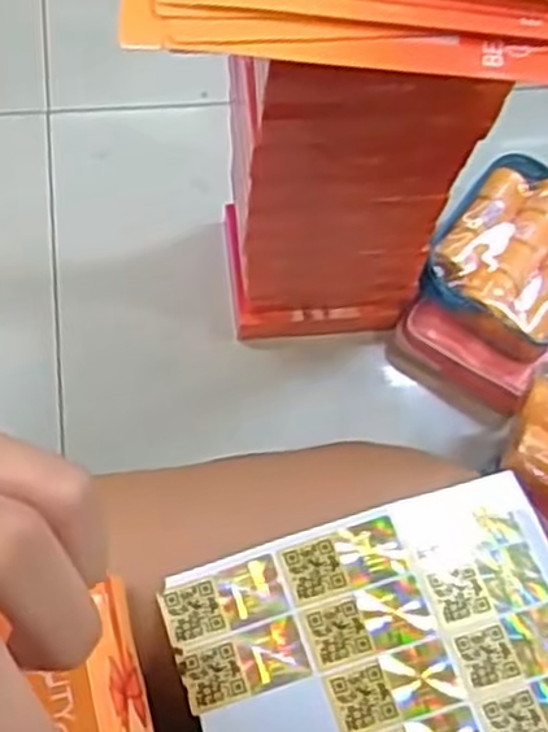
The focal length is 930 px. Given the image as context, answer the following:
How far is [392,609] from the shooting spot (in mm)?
296

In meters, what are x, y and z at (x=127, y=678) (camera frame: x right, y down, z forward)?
(-0.044, 0.093, 0.271)

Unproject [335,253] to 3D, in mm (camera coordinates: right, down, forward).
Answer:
(43, -80, 677)

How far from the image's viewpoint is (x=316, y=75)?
50.0 cm

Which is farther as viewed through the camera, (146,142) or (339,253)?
(146,142)

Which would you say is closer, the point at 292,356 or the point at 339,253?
the point at 339,253

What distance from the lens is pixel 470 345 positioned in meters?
0.77

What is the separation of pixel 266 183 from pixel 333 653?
0.34 metres

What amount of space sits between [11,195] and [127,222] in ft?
0.36

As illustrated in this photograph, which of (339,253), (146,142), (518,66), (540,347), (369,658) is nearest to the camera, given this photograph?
(369,658)

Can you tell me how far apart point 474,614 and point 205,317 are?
1.710 ft

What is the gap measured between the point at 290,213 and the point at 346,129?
85 mm

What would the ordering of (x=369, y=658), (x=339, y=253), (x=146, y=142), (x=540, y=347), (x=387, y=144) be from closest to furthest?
(x=369, y=658) < (x=387, y=144) < (x=339, y=253) < (x=540, y=347) < (x=146, y=142)

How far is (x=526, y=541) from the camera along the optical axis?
0.31 meters

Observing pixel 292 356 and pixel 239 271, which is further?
pixel 292 356

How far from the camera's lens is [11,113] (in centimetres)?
83.5

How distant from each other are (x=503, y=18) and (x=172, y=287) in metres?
0.45

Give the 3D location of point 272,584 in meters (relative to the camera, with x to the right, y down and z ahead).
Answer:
(-0.001, 0.070, 0.298)

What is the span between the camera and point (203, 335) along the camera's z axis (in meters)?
0.79

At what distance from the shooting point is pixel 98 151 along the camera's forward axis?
843 millimetres

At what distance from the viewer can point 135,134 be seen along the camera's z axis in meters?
0.85

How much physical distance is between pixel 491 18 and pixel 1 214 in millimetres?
555

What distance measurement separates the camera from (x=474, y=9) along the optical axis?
0.39m
